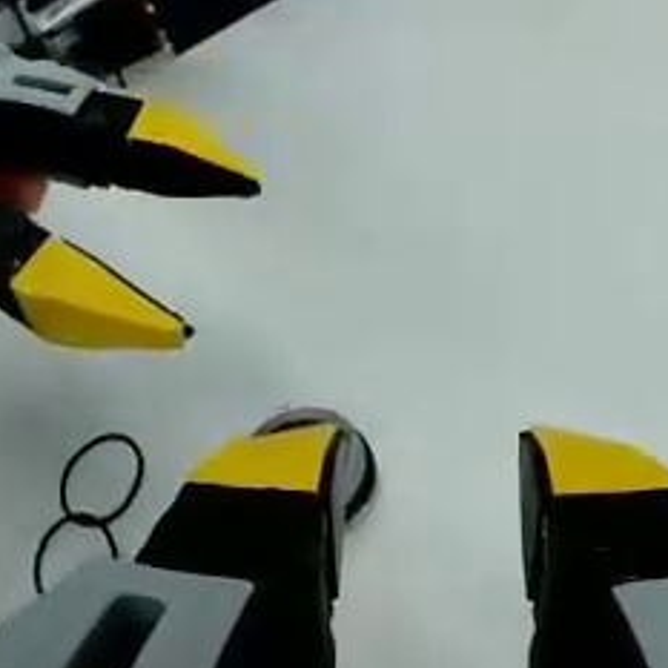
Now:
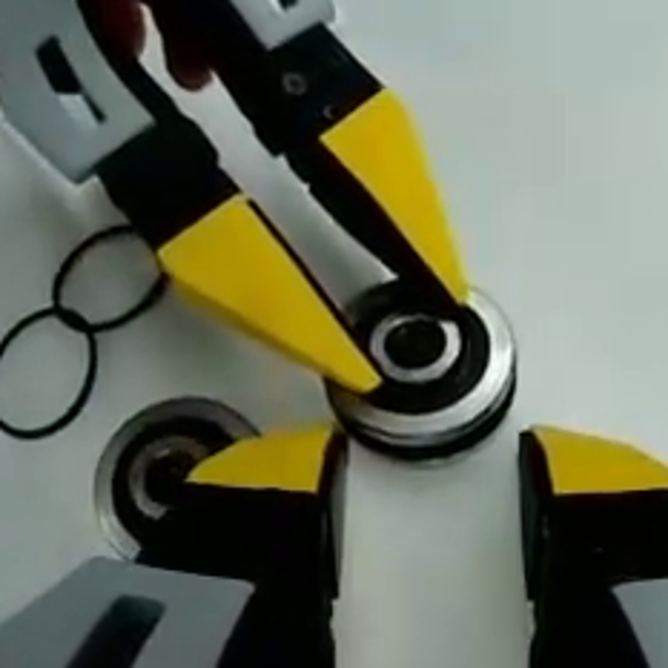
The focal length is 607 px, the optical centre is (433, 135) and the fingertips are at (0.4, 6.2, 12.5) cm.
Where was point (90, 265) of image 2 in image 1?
[83, 470]
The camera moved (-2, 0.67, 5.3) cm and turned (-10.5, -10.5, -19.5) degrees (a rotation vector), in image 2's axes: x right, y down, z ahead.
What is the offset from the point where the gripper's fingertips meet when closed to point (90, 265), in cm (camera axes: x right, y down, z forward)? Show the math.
Match in image 1: (83, 470)
Lens distortion: too large to triangulate
Estimated depth ~ 17.2 cm
Right of the camera ~ -11.2 cm
Down from the camera ~ 4.2 cm
Offset = (right, down, depth) - fingertips = (-11.2, 4.2, 17.2) - (0.4, 6.2, 12.5) = (-11.6, -2.0, 4.7) cm
Would the fingertips close on that exact spot? no
